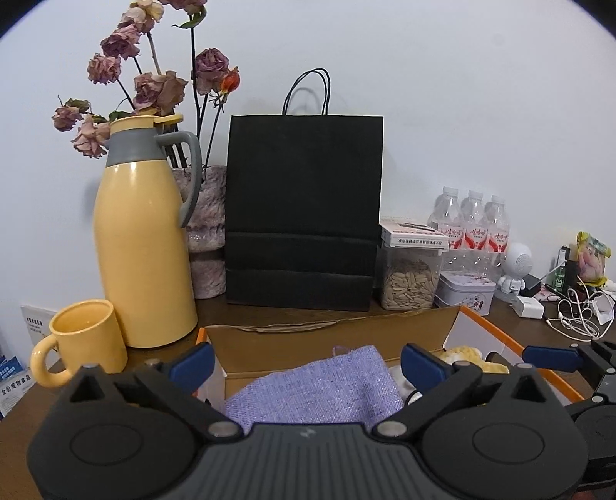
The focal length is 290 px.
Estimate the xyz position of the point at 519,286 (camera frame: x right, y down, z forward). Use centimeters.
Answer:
(48.4, 2.0, 52.8)

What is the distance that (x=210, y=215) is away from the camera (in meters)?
0.451

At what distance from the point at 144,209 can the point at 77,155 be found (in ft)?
1.679

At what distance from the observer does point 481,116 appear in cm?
45.8

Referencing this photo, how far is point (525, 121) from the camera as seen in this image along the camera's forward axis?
44.6 cm

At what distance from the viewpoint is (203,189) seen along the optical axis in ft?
1.414

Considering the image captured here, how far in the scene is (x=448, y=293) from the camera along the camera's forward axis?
469 millimetres

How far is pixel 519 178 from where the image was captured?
0.496 metres

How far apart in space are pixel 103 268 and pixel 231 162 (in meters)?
0.256

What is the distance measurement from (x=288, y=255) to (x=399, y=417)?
1.356ft

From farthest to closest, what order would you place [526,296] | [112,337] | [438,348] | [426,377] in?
[526,296], [438,348], [112,337], [426,377]

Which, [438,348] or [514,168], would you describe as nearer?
[438,348]

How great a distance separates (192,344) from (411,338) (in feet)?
0.970

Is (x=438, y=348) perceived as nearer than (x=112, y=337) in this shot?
No

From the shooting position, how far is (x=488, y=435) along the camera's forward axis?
49 millimetres

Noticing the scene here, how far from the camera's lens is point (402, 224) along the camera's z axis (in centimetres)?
47.0

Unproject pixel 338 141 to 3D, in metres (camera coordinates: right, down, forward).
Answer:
(0.046, -0.211, 0.405)

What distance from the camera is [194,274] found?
0.484 m

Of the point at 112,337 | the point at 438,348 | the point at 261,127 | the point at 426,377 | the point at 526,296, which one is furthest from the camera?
the point at 526,296

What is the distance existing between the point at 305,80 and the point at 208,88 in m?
0.223

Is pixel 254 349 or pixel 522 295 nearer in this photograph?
pixel 254 349

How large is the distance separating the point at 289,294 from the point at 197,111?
13.21 inches

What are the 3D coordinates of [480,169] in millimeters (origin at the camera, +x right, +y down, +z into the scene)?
(367, -232, 500)
